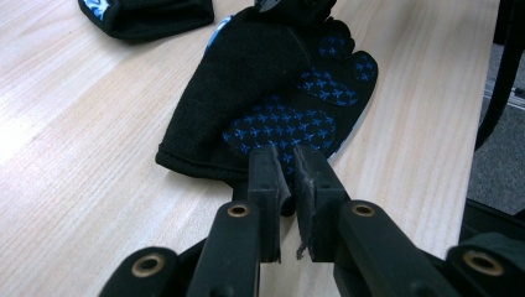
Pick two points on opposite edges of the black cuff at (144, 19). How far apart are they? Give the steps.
True span ≈ 7.0 cm
Edges: (91, 19), (212, 19)
Span in pixels = 212 − 91 = 121 px
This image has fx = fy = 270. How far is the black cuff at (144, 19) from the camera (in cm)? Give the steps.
Depth = focal length × true span / span in pixels = 270 × 7.0 / 121 = 15.6 cm
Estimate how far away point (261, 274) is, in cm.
10.2
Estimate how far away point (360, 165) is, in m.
0.125
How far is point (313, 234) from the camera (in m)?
0.073
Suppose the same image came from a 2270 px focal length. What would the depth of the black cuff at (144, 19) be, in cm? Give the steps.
Depth = focal length × true span / span in pixels = 2270 × 7.0 / 121 = 131.3 cm
